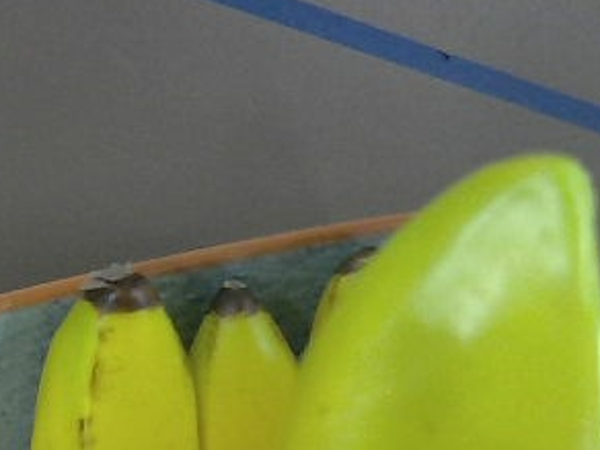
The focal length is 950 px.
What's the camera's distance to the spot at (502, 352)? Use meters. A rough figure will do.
0.13m
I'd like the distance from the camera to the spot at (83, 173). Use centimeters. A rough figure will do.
29cm
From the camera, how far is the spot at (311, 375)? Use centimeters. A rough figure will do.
13cm
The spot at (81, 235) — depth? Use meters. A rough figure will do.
0.29m
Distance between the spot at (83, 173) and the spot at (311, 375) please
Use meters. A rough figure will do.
0.17m
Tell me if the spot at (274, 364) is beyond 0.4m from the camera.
no
